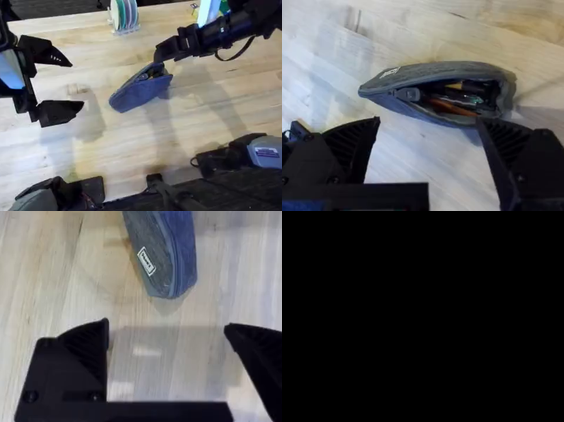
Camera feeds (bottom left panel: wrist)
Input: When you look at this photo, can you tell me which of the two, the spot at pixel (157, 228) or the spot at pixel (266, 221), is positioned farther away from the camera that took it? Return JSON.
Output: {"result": "spot at pixel (266, 221)"}
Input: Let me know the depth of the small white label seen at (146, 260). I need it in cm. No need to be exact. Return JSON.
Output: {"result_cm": 36}
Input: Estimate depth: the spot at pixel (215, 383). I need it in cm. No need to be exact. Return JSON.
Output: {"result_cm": 37}
